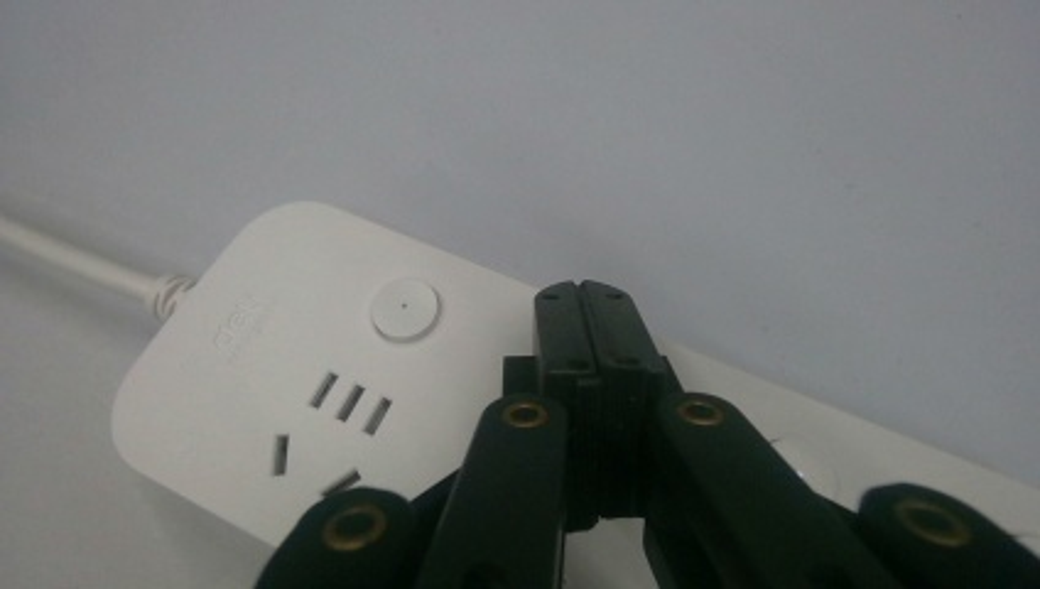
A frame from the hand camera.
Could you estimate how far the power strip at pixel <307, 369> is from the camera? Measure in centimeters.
10.8 cm
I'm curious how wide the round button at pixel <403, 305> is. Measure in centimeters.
1.4 cm
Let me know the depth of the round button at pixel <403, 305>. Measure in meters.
0.113 m
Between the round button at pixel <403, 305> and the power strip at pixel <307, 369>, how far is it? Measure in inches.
0.9 in
